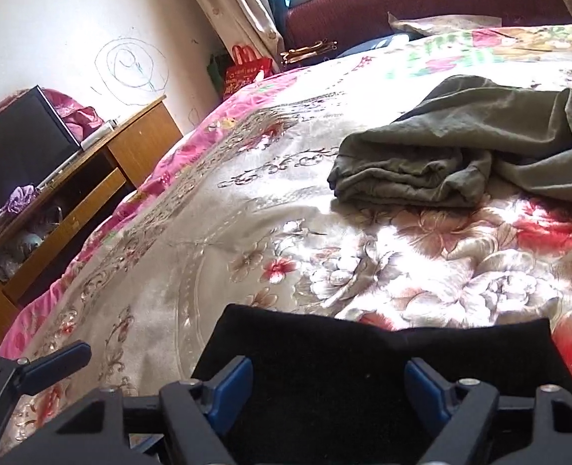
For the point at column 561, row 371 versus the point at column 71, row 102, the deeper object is the point at column 71, row 102.
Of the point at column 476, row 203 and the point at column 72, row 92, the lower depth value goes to the point at column 476, row 203.
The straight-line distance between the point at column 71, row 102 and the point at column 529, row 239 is 186.1 centimeters.
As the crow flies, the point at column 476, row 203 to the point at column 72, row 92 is 189.6 centimeters.
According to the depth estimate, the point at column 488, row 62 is 60.0 centimeters from the camera.
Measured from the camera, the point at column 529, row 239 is 25.6 centimeters away.
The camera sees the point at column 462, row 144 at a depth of 35.4 centimeters.
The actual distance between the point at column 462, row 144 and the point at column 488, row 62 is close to 40.5 centimeters.
